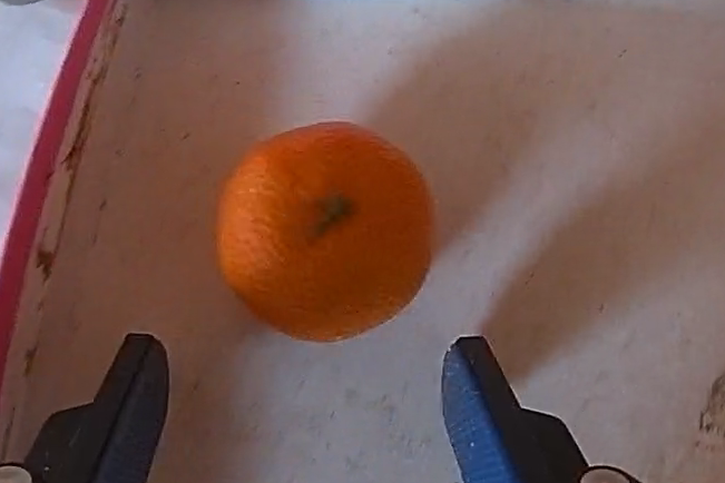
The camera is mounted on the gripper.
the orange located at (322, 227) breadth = 0.037 meters
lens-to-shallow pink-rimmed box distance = 0.147 meters
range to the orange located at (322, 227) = 0.108 meters
